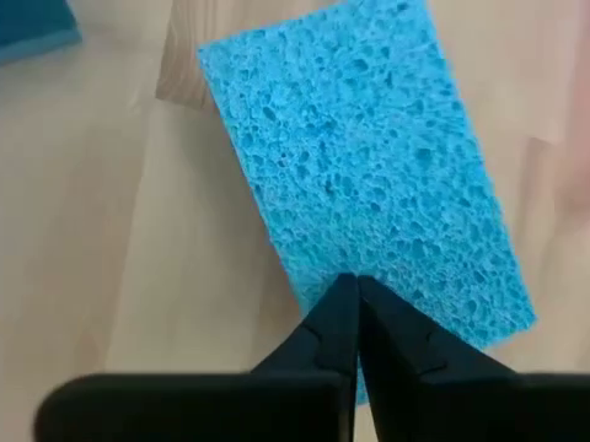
The range from the camera to the surface at <488, 366> is 2.3 inches.
Judging by eye, the surface at <546, 226> is 7.5 inches from the camera.
Between the surface at <546, 226> and the surface at <488, 366>, the distance is 6.4 inches.
The z-distance from the camera to the surface at <402, 219> is 4.6 inches.
The surface at <36, 307> sits 5.2 inches from the camera.
Judging by eye, the surface at <273, 138> is 4.5 inches from the camera.
The z-distance from the camera to the surface at <70, 46> is 5.2 inches.
The distance from the camera to the surface at <451, 287> is 4.5 inches.
